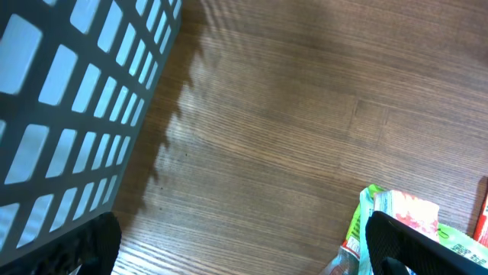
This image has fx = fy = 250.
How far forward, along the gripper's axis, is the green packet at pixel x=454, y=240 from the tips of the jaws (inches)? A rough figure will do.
4

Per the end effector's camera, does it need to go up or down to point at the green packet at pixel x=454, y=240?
down

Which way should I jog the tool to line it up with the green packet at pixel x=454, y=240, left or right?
right

